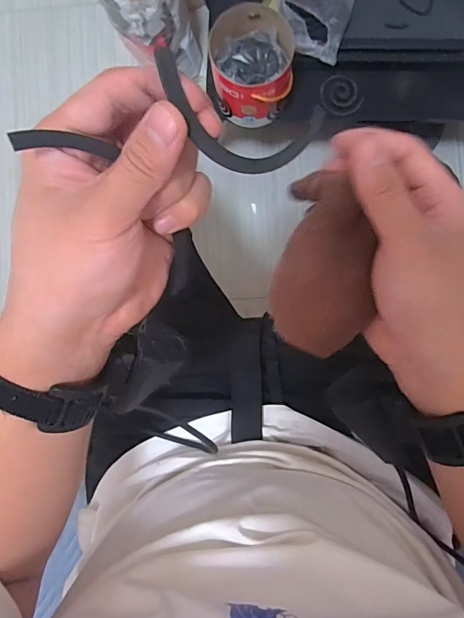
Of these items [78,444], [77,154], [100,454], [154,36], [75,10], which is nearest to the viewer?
[77,154]

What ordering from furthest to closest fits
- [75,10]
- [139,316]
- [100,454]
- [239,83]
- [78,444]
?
1. [75,10]
2. [239,83]
3. [100,454]
4. [78,444]
5. [139,316]

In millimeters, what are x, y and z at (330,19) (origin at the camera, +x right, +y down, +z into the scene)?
(169, -495, 683)

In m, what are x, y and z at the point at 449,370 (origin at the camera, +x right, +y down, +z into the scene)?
(0.113, 0.032, 0.208)

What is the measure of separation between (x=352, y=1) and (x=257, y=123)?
0.843ft

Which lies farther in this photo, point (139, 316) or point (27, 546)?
point (27, 546)

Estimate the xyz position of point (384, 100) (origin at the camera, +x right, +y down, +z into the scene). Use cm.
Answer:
(27.9, -38.2, 73.2)

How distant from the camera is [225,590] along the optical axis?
0.230m

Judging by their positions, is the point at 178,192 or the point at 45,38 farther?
the point at 45,38

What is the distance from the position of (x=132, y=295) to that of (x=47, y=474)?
13.0 centimetres

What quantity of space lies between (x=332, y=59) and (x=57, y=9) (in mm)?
792

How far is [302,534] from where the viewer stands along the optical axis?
0.255m

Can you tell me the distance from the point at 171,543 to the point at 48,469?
0.306 ft

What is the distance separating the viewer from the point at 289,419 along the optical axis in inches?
15.36

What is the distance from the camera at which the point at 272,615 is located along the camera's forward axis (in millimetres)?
212

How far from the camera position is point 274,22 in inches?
25.45

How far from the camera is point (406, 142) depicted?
22.2cm

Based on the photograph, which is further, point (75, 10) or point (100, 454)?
point (75, 10)

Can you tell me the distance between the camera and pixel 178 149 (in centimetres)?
17.2

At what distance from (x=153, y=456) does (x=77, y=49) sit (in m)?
1.113

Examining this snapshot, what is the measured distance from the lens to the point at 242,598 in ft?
0.736

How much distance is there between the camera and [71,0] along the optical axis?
41.58 inches

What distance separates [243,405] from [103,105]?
11.50 inches
